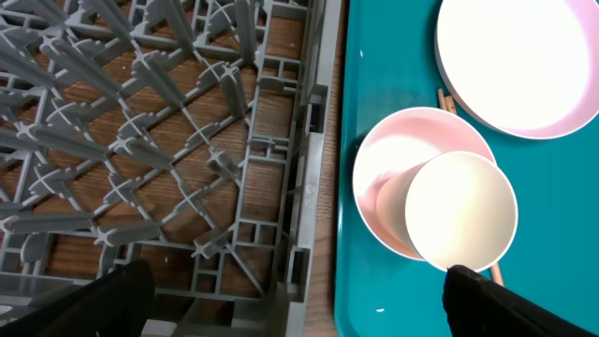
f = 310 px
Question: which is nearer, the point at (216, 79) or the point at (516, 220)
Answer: point at (516, 220)

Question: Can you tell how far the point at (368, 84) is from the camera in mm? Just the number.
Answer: 292

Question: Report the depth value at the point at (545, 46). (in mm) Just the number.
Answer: 309

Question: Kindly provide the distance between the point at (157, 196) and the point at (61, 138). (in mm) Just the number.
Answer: 85

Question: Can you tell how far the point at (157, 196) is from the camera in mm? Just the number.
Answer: 259

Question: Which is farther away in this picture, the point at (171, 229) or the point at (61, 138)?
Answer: point at (171, 229)

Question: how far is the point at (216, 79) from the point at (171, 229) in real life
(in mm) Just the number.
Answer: 134

